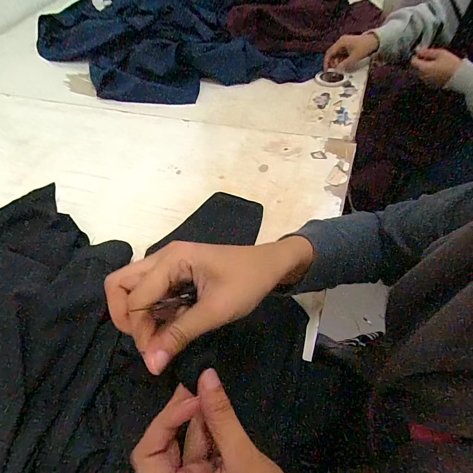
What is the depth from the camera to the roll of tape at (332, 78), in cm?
78.1
